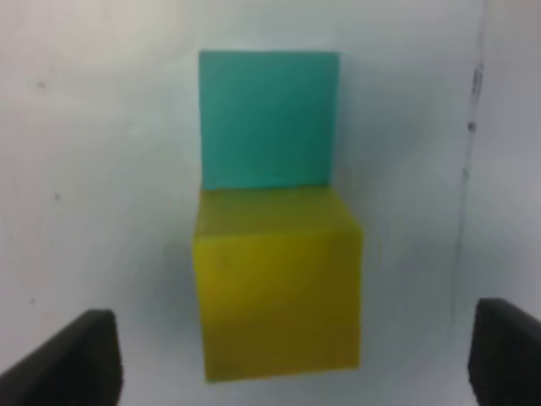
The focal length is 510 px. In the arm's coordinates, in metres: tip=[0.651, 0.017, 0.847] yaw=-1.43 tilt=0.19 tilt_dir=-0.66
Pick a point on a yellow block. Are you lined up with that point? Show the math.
Yellow block: at (279, 287)
Going straight down, the gripper lands at: (274, 308)
Error right in the picture ≈ 0.002 m
Error up in the picture ≈ 0.006 m
Picture right, in the arm's axes = (cos(yaw), sin(yaw)) = (cos(-1.43), sin(-1.43)) = (0.140, -0.990)
Picture up, in the arm's axes = (-sin(yaw), cos(yaw)) = (0.990, 0.140)
Move = error right × picture right + error up × picture up = 0.002 × (0.140, -0.990) + 0.006 × (0.990, 0.140) = (0.006, -0.001) m
New position = tip + move = (0.651, 0.017) + (0.006, -0.001) = (0.657, 0.016) m
Distance to move = √(0.006² + (-0.001)²) = 0.006 m
Lined up (within 0.02 m)? 0.006 < 0.02, so yes
